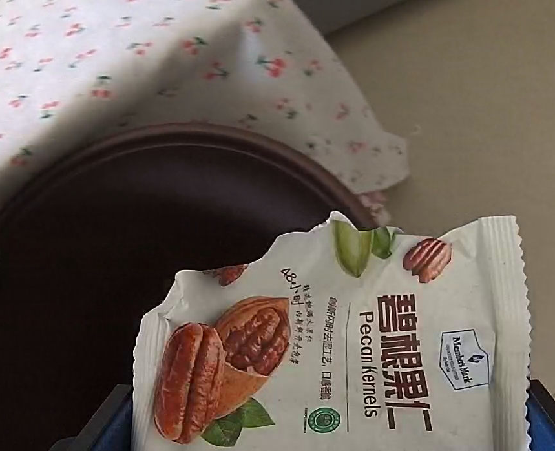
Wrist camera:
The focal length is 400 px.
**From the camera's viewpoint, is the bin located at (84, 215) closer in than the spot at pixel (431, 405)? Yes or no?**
no

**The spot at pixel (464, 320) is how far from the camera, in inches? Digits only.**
3.8

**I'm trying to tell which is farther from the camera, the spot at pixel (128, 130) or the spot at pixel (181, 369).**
spot at pixel (128, 130)

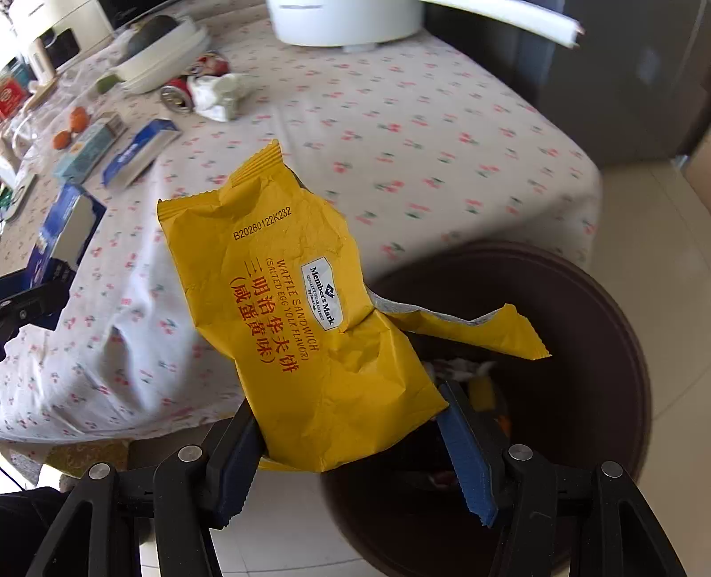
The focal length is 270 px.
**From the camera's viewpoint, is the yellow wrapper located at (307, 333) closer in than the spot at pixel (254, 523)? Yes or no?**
yes

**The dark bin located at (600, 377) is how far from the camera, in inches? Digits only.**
7.6

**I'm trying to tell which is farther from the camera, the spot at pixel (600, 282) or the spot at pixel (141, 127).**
spot at pixel (600, 282)

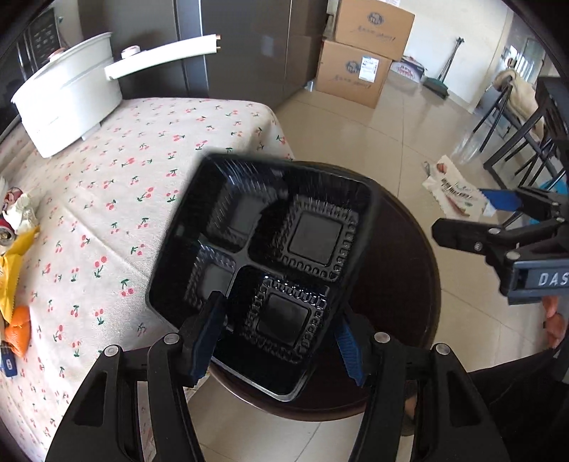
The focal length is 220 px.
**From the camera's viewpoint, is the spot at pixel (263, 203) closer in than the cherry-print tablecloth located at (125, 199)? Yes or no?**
yes

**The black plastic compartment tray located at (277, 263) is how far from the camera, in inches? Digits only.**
4.3

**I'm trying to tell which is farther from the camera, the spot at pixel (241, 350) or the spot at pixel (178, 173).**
spot at pixel (178, 173)

